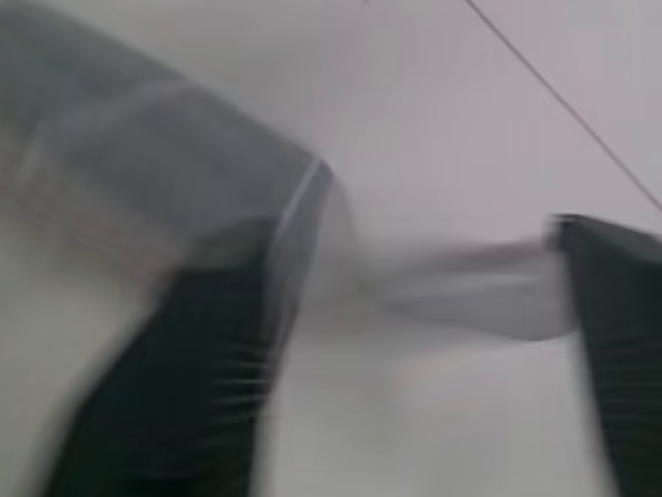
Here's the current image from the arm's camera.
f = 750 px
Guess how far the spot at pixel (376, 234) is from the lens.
227mm
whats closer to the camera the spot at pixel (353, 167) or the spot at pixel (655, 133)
the spot at pixel (353, 167)
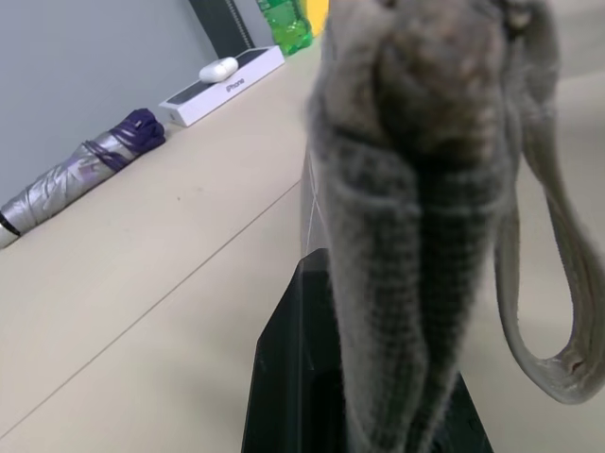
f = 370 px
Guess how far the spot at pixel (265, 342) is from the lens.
67mm
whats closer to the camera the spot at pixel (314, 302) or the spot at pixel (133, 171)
the spot at pixel (314, 302)
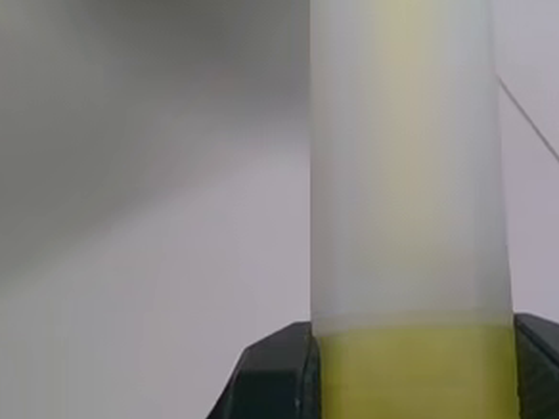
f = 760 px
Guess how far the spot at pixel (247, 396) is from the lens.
74mm
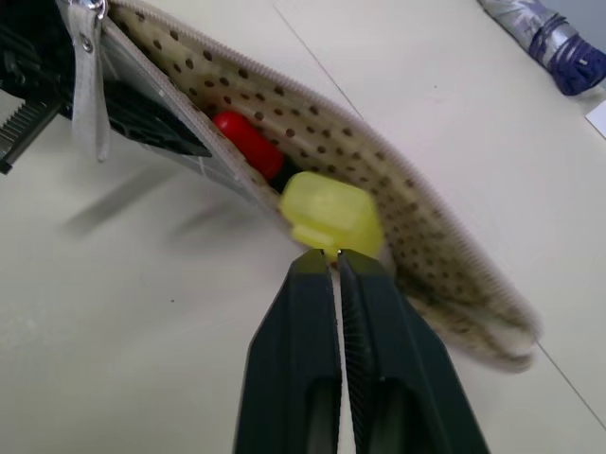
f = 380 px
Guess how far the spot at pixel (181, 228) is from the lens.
229mm
